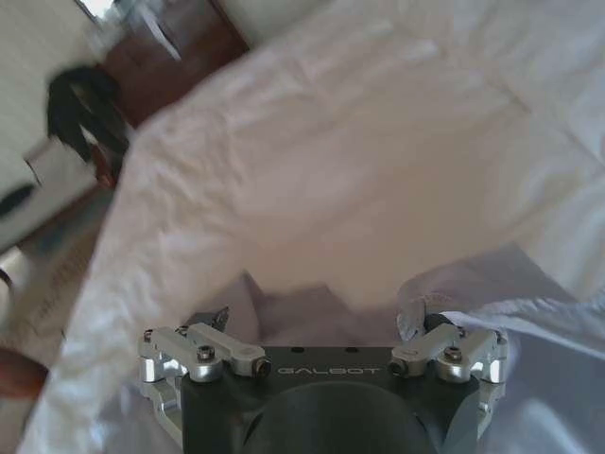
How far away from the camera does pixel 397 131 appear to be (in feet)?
2.157

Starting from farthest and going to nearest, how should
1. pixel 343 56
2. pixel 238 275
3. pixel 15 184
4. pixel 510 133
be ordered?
pixel 15 184 > pixel 343 56 > pixel 238 275 > pixel 510 133

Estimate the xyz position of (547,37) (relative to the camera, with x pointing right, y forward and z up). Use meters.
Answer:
(0.359, 0.528, 0.277)

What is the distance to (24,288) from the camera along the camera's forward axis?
10.306 ft

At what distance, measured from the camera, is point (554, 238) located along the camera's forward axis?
39.6 cm

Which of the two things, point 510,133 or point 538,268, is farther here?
point 510,133

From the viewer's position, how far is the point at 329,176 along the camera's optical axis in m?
0.688

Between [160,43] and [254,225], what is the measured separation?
262.1 cm

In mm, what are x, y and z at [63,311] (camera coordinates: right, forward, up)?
(-1552, 2428, -543)

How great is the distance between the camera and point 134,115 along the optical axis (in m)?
3.034

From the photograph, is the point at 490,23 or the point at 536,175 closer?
the point at 536,175

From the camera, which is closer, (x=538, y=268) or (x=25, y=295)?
(x=538, y=268)

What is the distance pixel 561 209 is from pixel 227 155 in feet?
2.570

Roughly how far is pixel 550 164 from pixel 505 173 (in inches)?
1.96

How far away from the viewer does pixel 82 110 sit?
102.30 inches

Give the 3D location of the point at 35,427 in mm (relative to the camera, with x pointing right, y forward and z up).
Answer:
(-472, 659, -354)

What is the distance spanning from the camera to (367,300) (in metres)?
0.478

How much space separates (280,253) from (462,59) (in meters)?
0.493

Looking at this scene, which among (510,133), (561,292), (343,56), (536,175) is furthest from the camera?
(343,56)

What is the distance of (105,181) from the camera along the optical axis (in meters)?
3.011

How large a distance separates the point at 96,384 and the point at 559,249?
2.399 feet

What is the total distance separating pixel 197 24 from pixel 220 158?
222.4 cm

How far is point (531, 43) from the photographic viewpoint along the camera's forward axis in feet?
1.796
